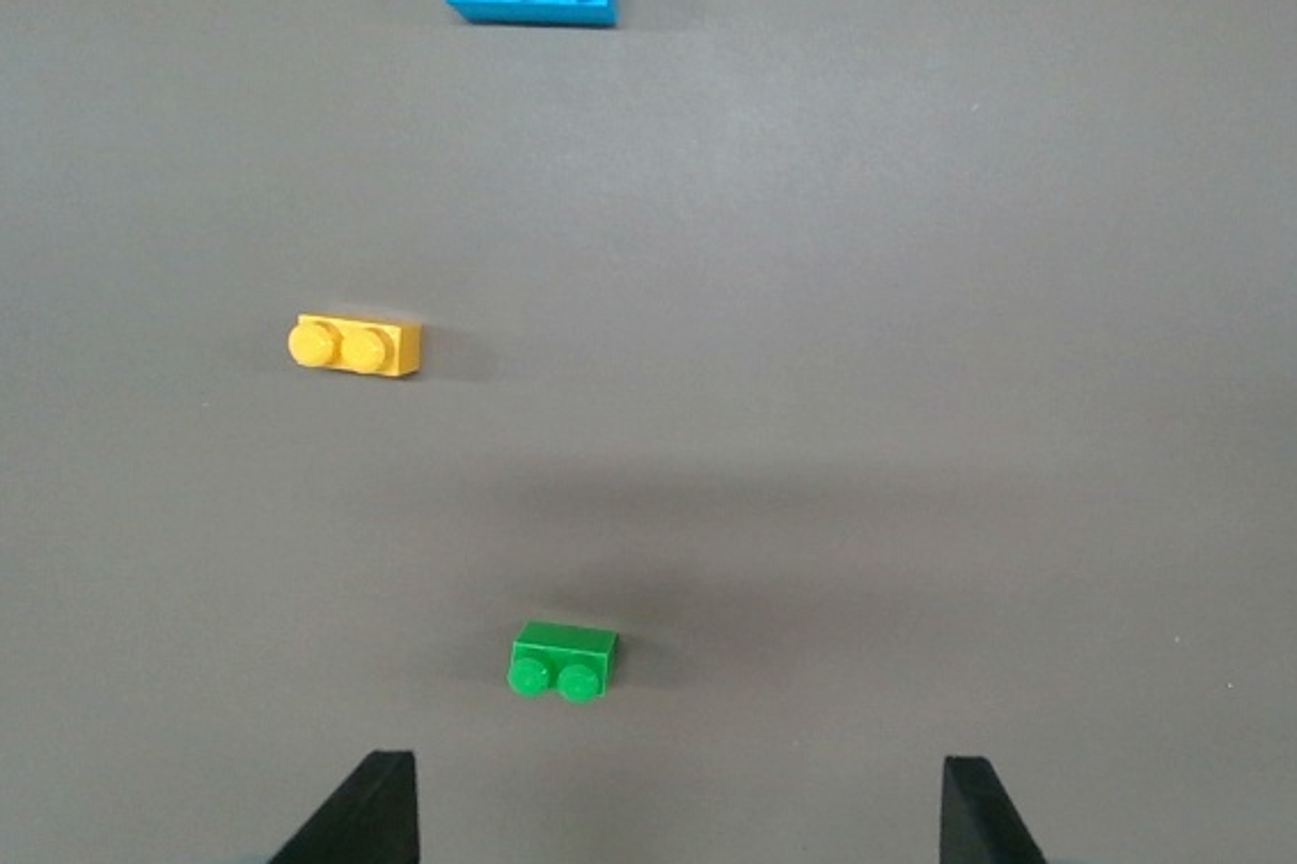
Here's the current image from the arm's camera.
Query: Which half of the photo, right or left, would you crop off to keep the yellow block at pixel (363, 347)?
Result: Right
Query: Between the yellow block at pixel (363, 347) and the image centre, which has the smaller pixel x-coordinate, the object or the centre?
Result: The object
Query: Suppose you tipped the photo onto its side so its top edge faced right. Which of the green two-stud brick at pixel (567, 658) or the yellow block at pixel (363, 347) would sit nearer the left edge?
Result: The green two-stud brick
